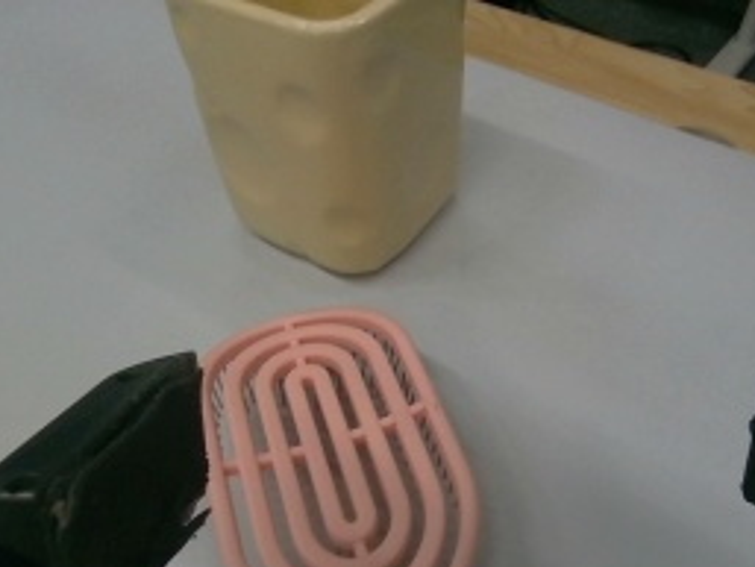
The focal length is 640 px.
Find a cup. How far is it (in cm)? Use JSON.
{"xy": [333, 124], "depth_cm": 20.5}
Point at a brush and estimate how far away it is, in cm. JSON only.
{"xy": [339, 471], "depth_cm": 19.0}
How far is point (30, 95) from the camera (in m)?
0.364
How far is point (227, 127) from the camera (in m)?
0.230
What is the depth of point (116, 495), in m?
0.069
